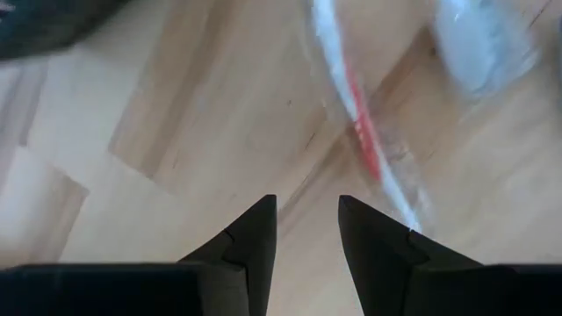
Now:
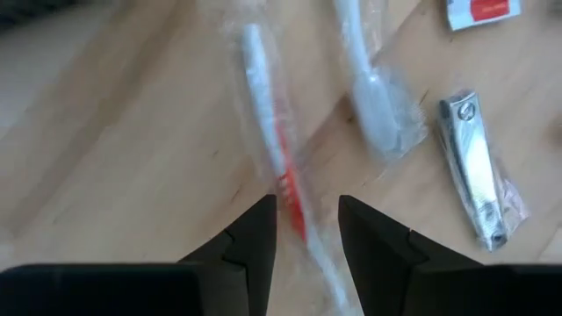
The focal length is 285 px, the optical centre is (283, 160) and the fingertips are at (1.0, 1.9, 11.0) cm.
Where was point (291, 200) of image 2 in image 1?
[364, 144]
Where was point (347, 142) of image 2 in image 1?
[429, 77]
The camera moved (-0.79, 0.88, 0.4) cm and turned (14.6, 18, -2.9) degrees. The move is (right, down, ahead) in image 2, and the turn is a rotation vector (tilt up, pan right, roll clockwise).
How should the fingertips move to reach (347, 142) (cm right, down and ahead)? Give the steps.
In image 1: (429, 77)
Lens distortion: small, but there's too little parallax to triangulate reliably
Depth by eye ≈ 12.7 cm
Right of the camera = (x - centre x) * depth / focal length = (347 - 283) * 12.7 / 285 = 2.9 cm
Down from the camera = (y - centre y) * depth / focal length = (142 - 160) * 12.7 / 285 = -0.8 cm
Offset = (right, down, depth) - fingertips = (2.9, -0.8, 12.7) - (1.0, 1.9, 11.0) = (1.9, -2.7, 1.7) cm
Would closing now pinch that exact spot? no
